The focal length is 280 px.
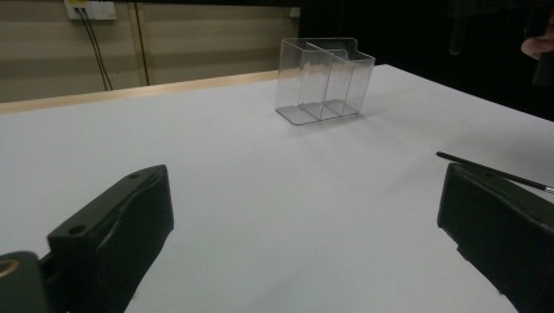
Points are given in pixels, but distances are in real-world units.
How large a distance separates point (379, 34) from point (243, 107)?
3.474 ft

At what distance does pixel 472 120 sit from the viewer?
0.46m

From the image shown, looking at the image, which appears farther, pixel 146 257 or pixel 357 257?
pixel 357 257

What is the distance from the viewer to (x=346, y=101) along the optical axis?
409 mm

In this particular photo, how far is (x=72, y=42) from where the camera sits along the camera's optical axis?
3.824 feet

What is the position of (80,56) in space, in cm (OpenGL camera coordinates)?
(-84.6, 43.1, -120.6)

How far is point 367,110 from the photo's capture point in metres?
0.46

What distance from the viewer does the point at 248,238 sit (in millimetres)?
222

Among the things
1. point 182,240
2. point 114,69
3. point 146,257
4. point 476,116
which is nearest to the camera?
point 146,257

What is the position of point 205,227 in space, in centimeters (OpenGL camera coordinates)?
(-5.7, -5.6, -22.6)

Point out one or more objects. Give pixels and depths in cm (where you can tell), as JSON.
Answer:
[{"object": "thin brush", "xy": [490, 171]}, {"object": "organizer", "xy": [323, 81], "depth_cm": 36.8}]

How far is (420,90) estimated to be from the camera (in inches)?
22.29

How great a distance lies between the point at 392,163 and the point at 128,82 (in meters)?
1.42

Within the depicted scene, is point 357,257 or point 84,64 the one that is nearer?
point 357,257

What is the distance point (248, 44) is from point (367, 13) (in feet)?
2.33

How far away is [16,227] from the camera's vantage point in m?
0.21

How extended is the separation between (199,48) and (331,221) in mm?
1492

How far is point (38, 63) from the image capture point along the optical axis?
3.701 feet
